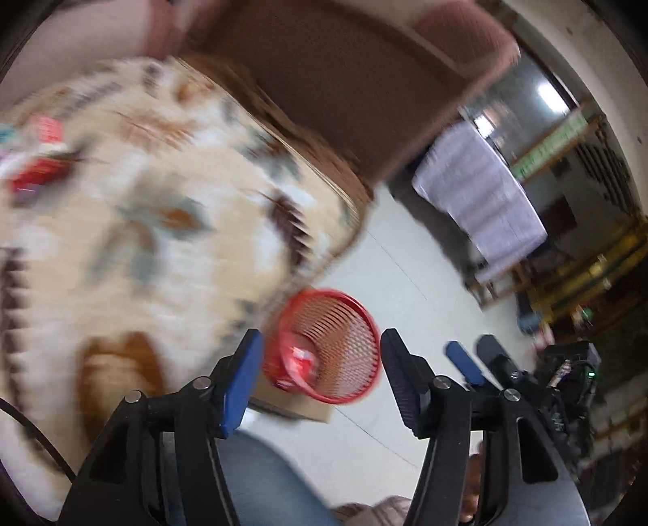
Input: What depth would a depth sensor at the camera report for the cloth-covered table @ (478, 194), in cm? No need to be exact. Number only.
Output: 135
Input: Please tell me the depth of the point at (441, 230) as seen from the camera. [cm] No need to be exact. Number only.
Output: 192
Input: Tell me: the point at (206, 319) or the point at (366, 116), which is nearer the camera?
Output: point at (206, 319)
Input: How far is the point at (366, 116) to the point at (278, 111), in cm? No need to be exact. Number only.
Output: 19
